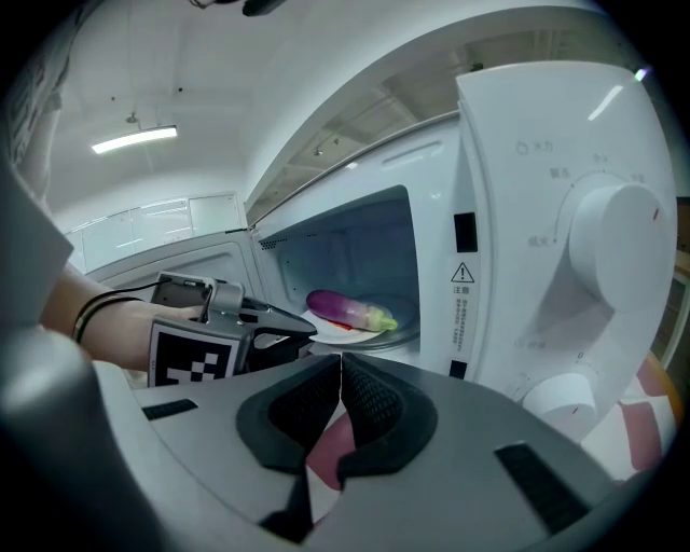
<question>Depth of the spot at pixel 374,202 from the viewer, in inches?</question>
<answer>4.9 inches</answer>
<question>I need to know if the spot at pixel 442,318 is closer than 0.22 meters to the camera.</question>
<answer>yes</answer>
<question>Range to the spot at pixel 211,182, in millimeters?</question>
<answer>2360 millimeters</answer>
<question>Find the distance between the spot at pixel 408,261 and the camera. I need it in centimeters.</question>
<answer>36.6 centimeters</answer>
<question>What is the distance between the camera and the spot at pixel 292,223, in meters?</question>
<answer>0.192 meters</answer>
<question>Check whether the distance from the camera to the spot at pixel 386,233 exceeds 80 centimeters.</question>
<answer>no</answer>
